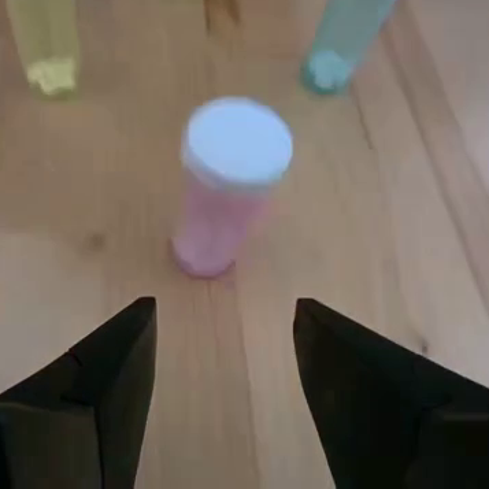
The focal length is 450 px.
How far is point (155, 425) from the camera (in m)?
0.13
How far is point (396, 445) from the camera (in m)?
0.06
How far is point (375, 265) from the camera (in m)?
0.17
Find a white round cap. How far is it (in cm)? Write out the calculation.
Position in the image: (240, 140)
Edge pixels: (185, 143), (292, 143)
Size in pixels = 292 - 185 = 107 px
Actual size ≈ 2.6 cm
Depth = focal length * actual size / size in pixels = 450 * 2.6 / 107 = 10.9 cm
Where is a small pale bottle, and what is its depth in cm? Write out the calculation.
Position in the image: (337, 55)
Edge pixels: (320, 24), (366, 49)
Size in pixels = sqrt((366 - 320)^2 + (49 - 24)^2) = 52 px
Actual size ≈ 2.2 cm
Depth = focal length * actual size / size in pixels = 450 * 2.2 / 52 = 19.0 cm
